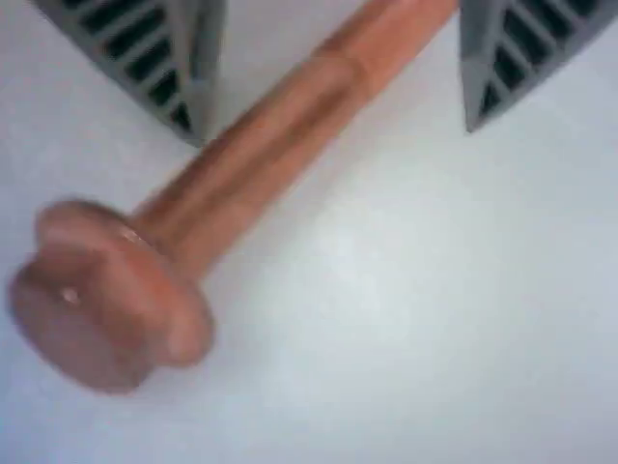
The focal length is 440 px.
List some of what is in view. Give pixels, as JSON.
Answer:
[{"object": "copper bolt", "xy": [242, 164]}]

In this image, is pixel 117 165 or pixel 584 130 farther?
pixel 117 165

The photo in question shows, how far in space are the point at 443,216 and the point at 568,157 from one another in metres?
0.029

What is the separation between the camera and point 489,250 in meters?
0.110

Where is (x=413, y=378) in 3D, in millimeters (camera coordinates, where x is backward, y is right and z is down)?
(-127, 33, 44)

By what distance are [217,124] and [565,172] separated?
0.283ft

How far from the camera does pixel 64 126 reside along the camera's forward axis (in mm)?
138

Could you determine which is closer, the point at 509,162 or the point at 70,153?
the point at 509,162

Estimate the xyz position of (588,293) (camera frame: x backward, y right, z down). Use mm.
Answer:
(-106, 70, 16)

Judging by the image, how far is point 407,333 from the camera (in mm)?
124

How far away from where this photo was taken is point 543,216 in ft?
0.339

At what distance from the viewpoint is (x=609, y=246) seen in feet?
0.332

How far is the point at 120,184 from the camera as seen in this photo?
138mm

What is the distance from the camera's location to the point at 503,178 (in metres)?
0.104

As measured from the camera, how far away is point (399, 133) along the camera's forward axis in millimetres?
108
